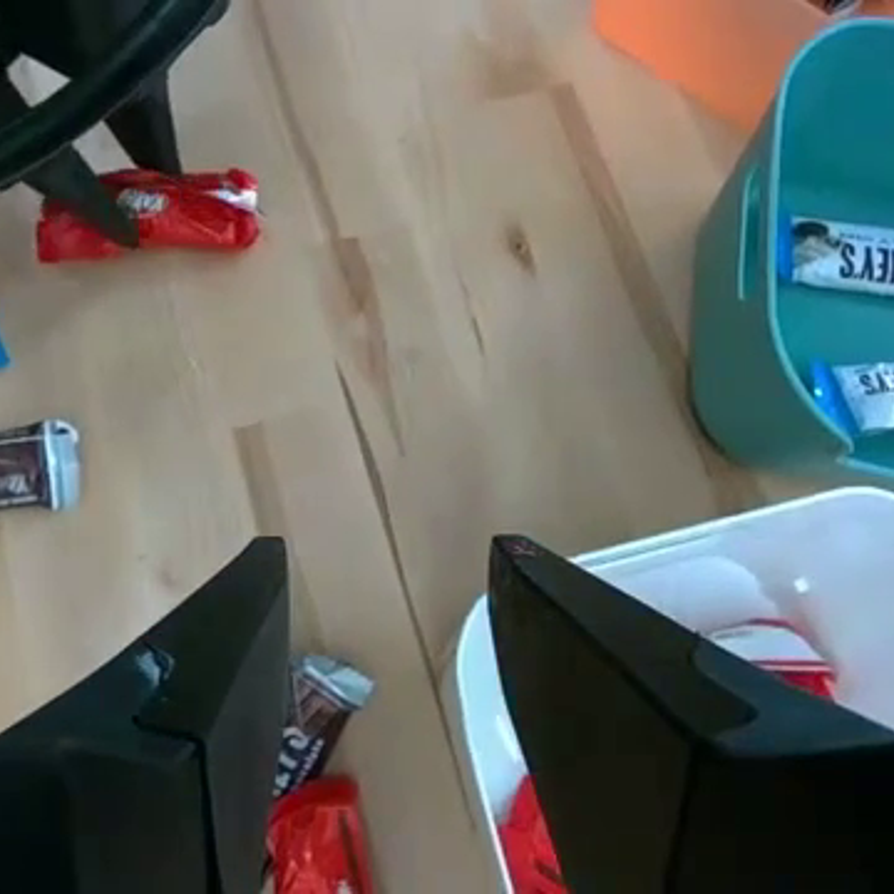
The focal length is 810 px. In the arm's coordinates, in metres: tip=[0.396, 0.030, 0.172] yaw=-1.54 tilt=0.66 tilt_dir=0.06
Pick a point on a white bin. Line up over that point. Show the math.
White bin: at (736, 532)
Where the gripper would land: (373, 645)
Offset right in the image ~ 0.099 m
Offset up in the image ~ 0.027 m
Image right, in the arm's axes = (cos(yaw), sin(yaw)) = (cos(-1.54), sin(-1.54)) = (0.031, -1.000)
Image up, in the arm's axes = (-sin(yaw), cos(yaw)) = (1.000, 0.031)
Move = offset right * image right + offset up * image up = 0.099 * (0.031, -1.000) + 0.027 * (1.000, 0.031) = (0.030, -0.098) m
Goal = tip + move = (0.396, 0.030) + (0.030, -0.098) = (0.426, -0.068) m
Distance to move = sqrt(0.030**2 + (-0.098)**2) = 0.102 m
Already lined up (within 0.02 m)? 0.102 >= 0.02, so no
